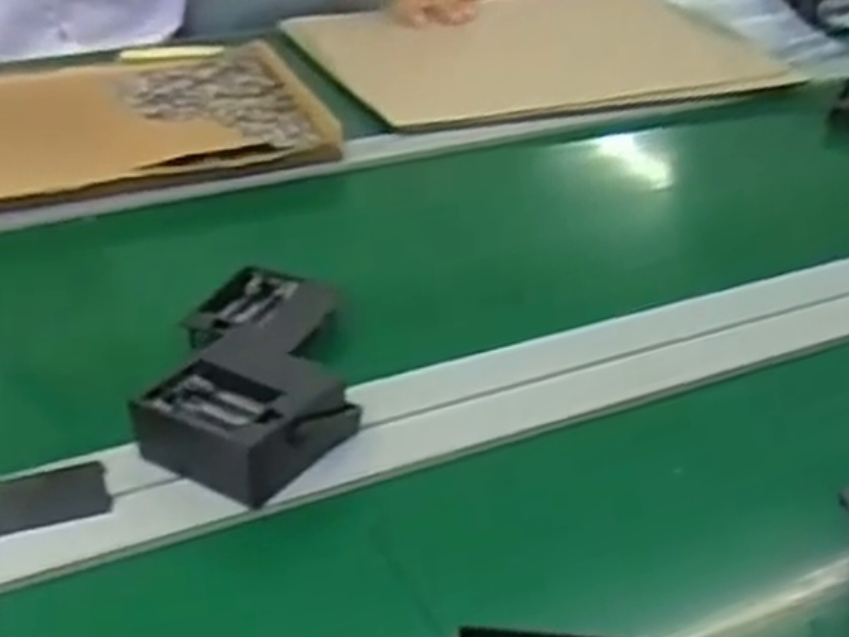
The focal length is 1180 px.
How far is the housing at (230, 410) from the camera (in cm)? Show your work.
Endpoints: (172, 472), (315, 361)
Actual size ≈ 9.9 cm
Size in the image = √((315 − 172)² + (472 − 361)²) = 181 px
Distance from the camera = focal length × actual size / size in the image = 1180 × 9.9 / 181 = 64.5 cm
